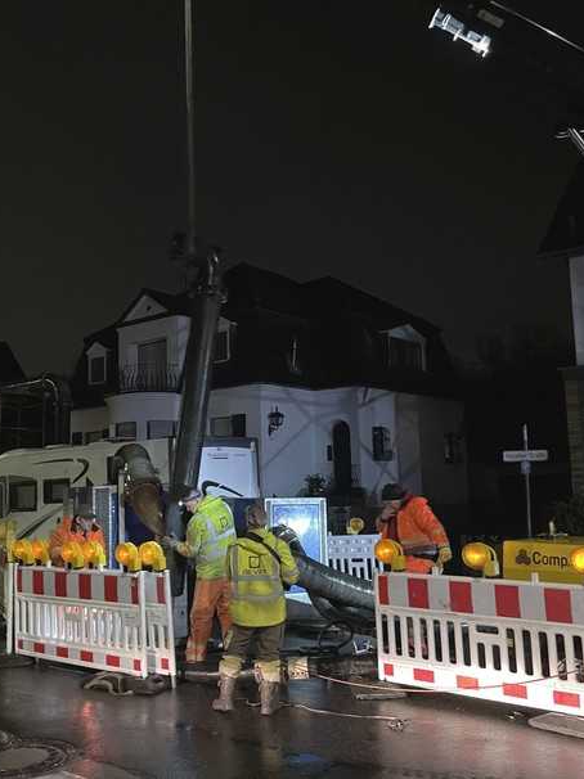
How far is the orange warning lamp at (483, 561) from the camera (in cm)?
643.0
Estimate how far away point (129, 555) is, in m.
7.738
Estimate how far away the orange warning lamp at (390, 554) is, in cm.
711.7
